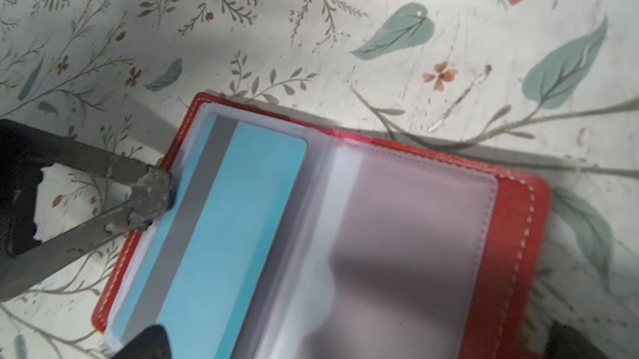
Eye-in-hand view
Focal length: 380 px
As a diptych made by cutting this image in two, which panel shows the part of the red card holder near (515, 269), right or left?
=> right
Suppose a hand presses on the camera-view right side of the light-blue credit card near (241, 228) and shoves it sideways; will the light-blue credit card near (241, 228) go toward the gripper or away from the gripper?
=> away from the gripper
